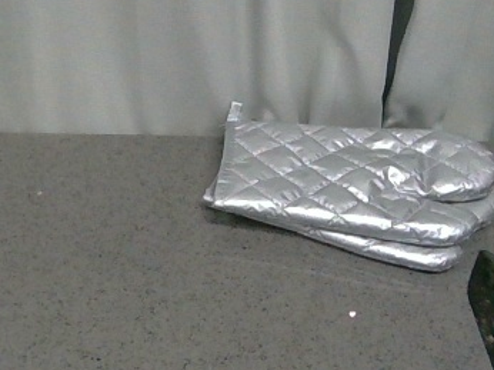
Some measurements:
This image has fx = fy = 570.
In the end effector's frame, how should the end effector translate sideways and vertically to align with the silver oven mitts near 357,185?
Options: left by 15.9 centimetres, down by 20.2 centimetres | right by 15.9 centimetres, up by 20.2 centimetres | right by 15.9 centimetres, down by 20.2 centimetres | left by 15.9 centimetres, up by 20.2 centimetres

right by 15.9 centimetres, down by 20.2 centimetres

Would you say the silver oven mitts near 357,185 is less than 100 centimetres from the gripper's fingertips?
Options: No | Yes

Yes

